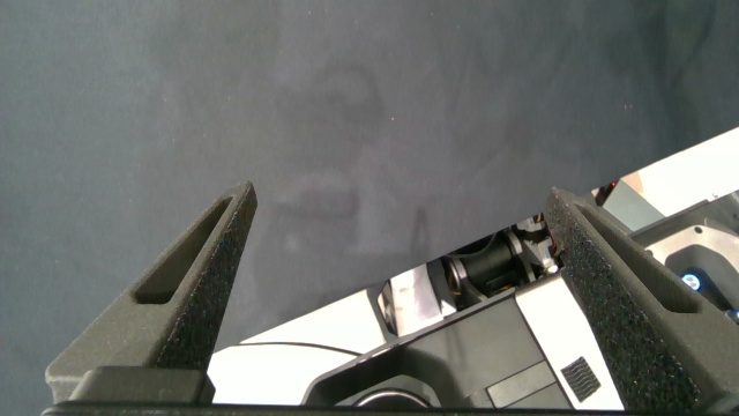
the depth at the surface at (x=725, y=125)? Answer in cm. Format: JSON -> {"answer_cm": 32.9}
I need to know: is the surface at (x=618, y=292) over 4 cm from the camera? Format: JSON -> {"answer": true}
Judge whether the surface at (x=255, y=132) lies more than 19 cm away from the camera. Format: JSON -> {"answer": true}
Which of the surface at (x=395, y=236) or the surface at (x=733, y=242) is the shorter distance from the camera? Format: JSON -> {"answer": "surface at (x=395, y=236)"}
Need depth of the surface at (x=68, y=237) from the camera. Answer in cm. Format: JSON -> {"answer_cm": 25.1}
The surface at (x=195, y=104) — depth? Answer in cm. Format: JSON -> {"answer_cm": 25.9}
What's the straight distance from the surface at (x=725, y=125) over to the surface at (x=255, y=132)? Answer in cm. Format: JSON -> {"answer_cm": 40.1}
